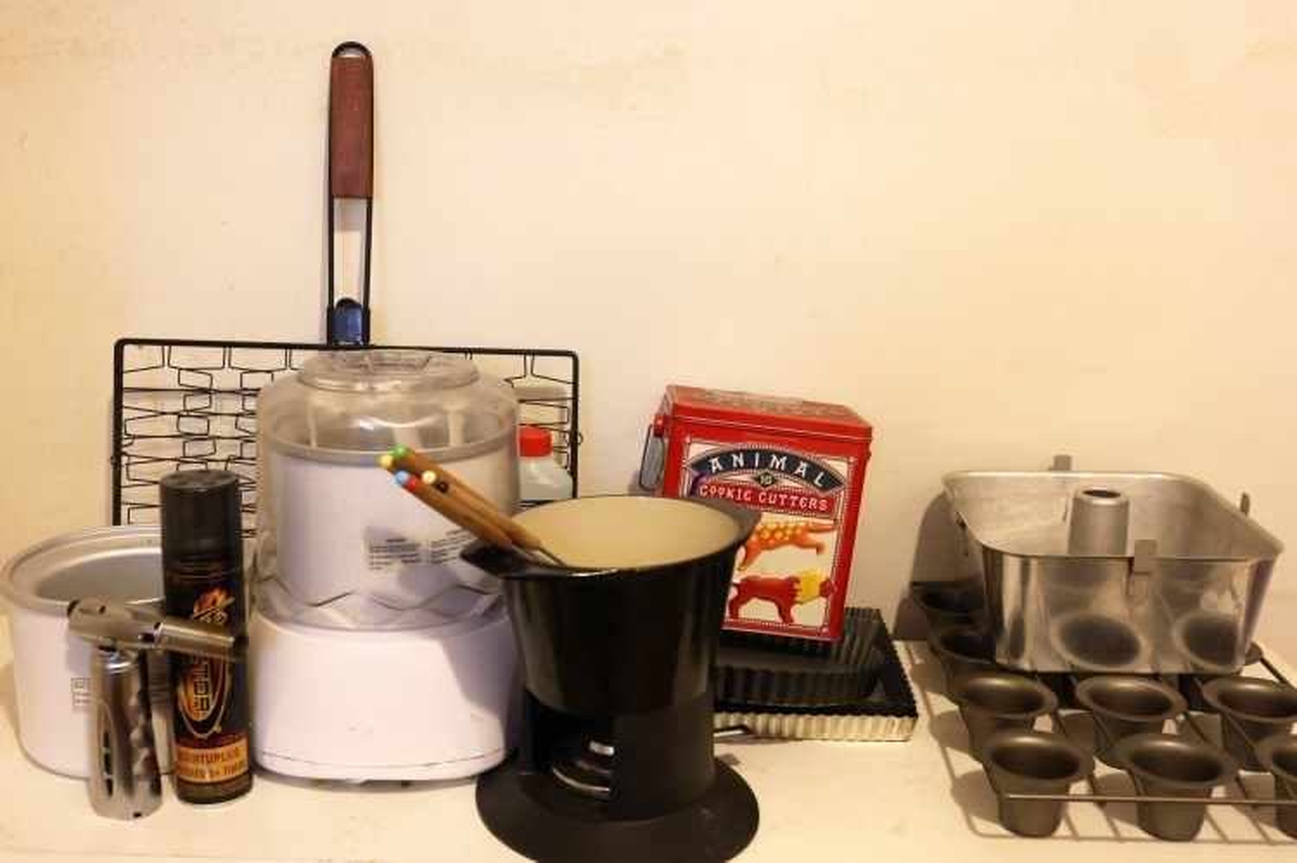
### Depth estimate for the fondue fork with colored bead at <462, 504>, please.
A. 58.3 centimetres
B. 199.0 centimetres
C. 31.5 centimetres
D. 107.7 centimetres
D

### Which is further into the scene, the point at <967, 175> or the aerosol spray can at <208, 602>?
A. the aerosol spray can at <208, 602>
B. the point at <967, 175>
B

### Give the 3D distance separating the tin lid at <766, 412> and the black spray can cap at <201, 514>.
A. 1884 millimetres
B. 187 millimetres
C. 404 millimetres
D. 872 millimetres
C

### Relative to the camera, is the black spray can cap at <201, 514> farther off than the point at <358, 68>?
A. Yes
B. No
B

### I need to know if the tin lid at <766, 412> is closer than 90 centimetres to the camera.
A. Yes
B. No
B

